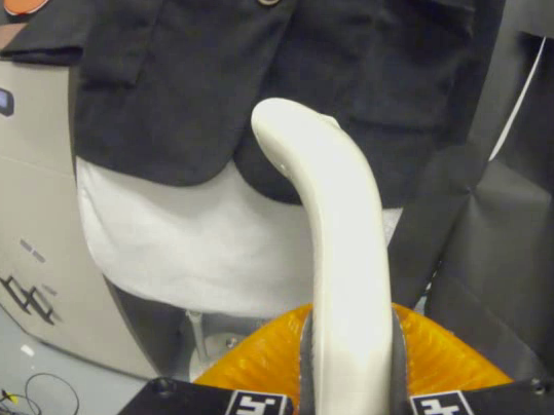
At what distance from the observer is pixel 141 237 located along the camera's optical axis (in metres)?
0.306

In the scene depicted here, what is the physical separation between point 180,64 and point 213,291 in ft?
0.820

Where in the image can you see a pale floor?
(0,361)

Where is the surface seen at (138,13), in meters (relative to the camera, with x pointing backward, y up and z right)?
(-0.214, 0.176, -0.132)

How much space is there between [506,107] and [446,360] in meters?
0.880

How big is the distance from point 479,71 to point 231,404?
1.419 feet

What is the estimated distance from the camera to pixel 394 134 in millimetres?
271

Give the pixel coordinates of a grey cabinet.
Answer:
(0, 212)

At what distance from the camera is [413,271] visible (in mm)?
933

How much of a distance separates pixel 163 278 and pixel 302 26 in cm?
30.3

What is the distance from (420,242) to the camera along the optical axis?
35.13 inches

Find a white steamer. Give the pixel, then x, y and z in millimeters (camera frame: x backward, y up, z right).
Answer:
[331,232], at (-123, -11, 20)

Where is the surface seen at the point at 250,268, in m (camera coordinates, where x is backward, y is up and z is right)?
(-0.324, -0.069, -0.028)

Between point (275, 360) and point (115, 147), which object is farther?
point (115, 147)

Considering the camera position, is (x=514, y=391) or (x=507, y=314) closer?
(x=514, y=391)

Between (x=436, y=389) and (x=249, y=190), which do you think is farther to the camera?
(x=249, y=190)

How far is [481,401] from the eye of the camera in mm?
59

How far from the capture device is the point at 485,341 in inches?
27.16

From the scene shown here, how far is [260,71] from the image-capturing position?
0.244 meters

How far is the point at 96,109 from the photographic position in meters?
0.250
